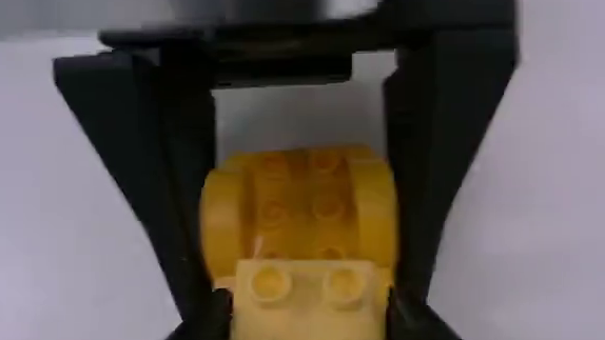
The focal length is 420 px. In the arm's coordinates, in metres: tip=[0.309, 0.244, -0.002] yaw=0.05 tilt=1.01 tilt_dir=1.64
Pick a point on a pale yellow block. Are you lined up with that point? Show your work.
Pale yellow block: pixel (307, 322)
Going straight down, the gripper lands at: (314, 309)
Gap right in the picture ~ -0.001 m
Gap up in the picture ~ -0.004 m
Picture right, in the arm's axes = (cos(yaw), sin(yaw)) = (cos(0.05), sin(0.05)) = (0.999, 0.050)
Picture up, in the arm's axes = (-sin(yaw), cos(yaw)) = (-0.050, 0.999)
Move = gap right * picture right + gap up * picture up = -0.001 * (0.999, 0.050) + (-0.004) * (-0.050, 0.999) = (-0.001, -0.004) m
Goal = tip + move = (0.309, 0.244) + (-0.001, -0.004) = (0.308, 0.240) m
Distance to move = sqrt((-0.001)**2 + (-0.004)**2) = 0.004 m
Lined up (within 0.02 m)? 0.004 < 0.02, so yes
